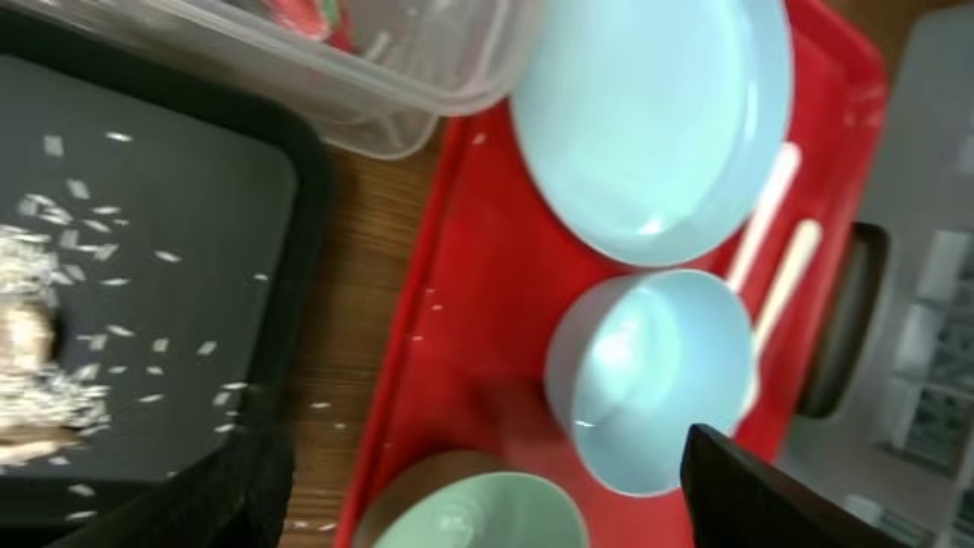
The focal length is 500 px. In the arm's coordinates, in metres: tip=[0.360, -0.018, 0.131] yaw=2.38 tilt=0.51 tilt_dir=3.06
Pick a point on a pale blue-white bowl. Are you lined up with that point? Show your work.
Pale blue-white bowl: at (650, 101)
Going straight down, the gripper lands at: (359, 306)
Offset right in the image ≈ 0.159 m
Offset up in the image ≈ 0.104 m
Image right, in the arm's axes = (cos(yaw), sin(yaw)) = (cos(2.38), sin(2.38)) = (-0.724, 0.690)
Image up, in the arm's axes = (-sin(yaw), cos(yaw)) = (-0.690, -0.724)
Move = offset right × image right + offset up × image up = 0.159 × (-0.724, 0.690) + 0.104 × (-0.690, -0.724) = (-0.187, 0.034) m
New position = tip + move = (0.360, -0.018) + (-0.187, 0.034) = (0.173, 0.016) m
Length of the move = √((-0.187)² + 0.034²) = 0.190 m
Lined up (within 0.02 m)? 0.190 ≥ 0.02, so no
